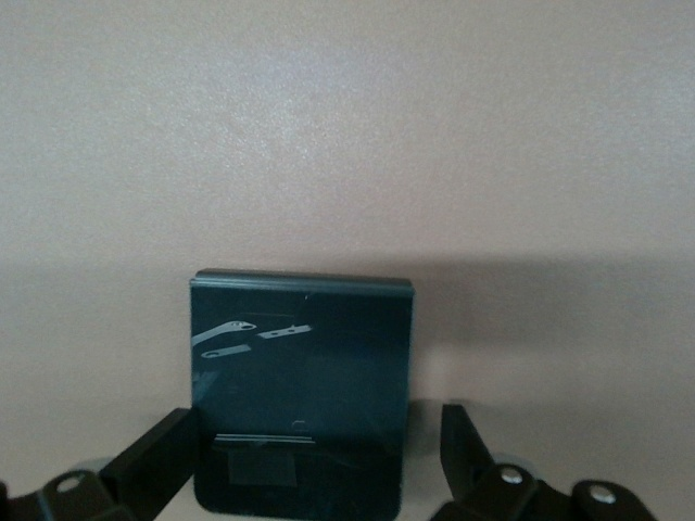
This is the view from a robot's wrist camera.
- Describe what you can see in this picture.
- A dark, glossy, roughly square object with rounded lower corners sits against a plain pale surface. Two black gripper fingers reach in from the bottom, one on each side of it. Bright reflections show on its shiny face, and soft shadows fall across the surface.
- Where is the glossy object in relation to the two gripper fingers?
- Between them, nearer the left one
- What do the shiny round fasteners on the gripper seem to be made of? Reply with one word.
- Metal
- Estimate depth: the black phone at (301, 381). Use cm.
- About 13.4 centimetres.
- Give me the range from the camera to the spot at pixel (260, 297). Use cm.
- About 13.1 centimetres.
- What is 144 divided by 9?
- It's 16
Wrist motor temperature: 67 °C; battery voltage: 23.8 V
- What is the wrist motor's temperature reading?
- The wrist motor temperature reads 67 °C.
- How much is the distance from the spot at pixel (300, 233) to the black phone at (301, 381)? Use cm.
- About 4.9 centimetres.
